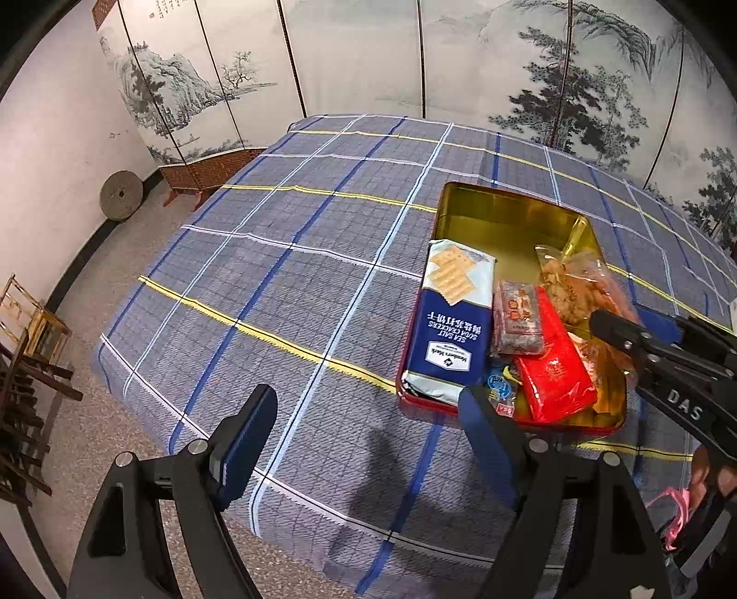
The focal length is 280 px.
Depth estimate for pixel 277,458, please. Give it in cm. Roughly is fine. Reply in plain English.
Looking through the camera, pixel 277,458 is about 19cm away.

How much greater is the camera distance to pixel 142,171 than to pixel 253,440, in cm? Roughly is fine. Reply in plain English.
In this image, pixel 142,171 is behind pixel 253,440 by roughly 176cm.

Determine whether pixel 257,124 or pixel 191,232 is closer to the camera. Reply in plain English.
Between pixel 257,124 and pixel 191,232, the one that comes first in depth is pixel 191,232.

